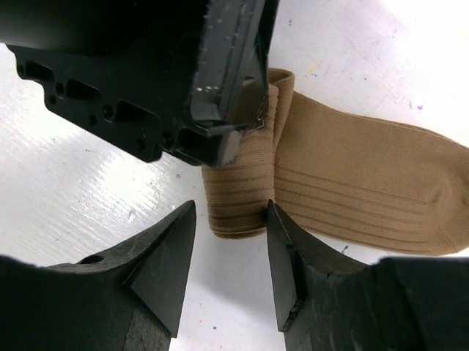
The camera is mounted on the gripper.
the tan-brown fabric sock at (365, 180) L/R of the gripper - right
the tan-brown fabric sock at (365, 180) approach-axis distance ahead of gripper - 0.03m
